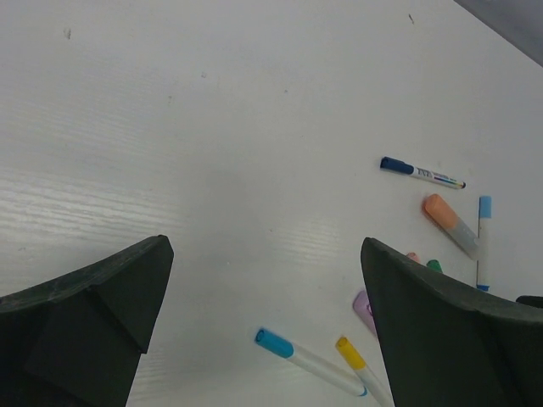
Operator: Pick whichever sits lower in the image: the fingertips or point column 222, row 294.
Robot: point column 222, row 294
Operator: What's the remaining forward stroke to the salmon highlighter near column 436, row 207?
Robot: 14.7 centimetres
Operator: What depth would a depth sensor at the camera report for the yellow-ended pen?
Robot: 29.1 centimetres
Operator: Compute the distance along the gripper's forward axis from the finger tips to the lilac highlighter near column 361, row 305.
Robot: 4.3 centimetres
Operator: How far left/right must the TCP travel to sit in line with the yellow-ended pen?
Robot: right by 6.5 centimetres
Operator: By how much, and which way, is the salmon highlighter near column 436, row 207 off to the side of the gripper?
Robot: right by 17.8 centimetres
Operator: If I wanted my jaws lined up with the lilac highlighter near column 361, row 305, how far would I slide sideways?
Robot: right by 8.4 centimetres
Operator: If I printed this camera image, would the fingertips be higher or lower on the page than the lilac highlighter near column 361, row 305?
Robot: higher
